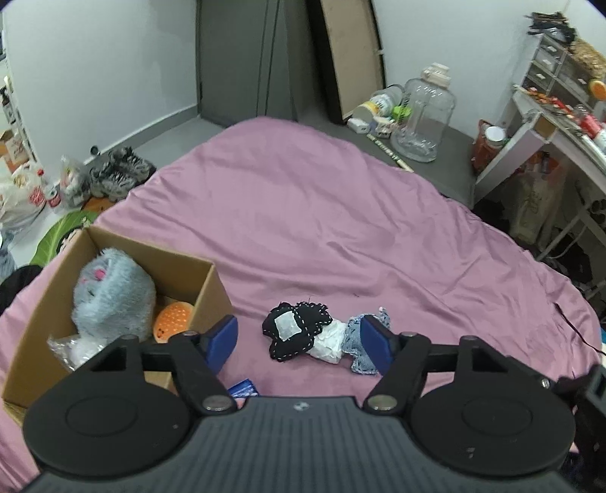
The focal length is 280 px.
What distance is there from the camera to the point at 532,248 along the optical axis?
0.608m

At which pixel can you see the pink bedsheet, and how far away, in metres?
(341,228), 0.355 metres

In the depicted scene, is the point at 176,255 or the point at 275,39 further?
the point at 275,39

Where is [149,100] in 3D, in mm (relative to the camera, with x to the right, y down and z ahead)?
(-720, -724, 1066)

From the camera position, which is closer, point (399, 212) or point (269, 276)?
point (269, 276)

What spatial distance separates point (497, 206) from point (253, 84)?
3.552 feet

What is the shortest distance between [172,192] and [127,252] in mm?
168

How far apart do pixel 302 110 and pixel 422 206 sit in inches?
13.82

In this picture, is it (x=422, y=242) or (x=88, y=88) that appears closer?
(x=422, y=242)

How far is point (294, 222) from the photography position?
355mm

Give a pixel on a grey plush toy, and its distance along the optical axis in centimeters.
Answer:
(113,296), 18.7 centimeters

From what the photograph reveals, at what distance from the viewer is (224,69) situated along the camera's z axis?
109.3cm

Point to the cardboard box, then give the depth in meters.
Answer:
[211,292], 0.199 meters

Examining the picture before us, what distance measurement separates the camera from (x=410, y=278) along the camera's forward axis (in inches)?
12.25

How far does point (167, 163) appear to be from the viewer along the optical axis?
1101 mm

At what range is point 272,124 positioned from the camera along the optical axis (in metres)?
0.489

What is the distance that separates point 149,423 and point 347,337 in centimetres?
21.3

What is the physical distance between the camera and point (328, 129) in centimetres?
59.2

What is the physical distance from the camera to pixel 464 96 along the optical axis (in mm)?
650

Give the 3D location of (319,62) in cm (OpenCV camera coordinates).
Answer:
(4.4, -42.5, 52.9)
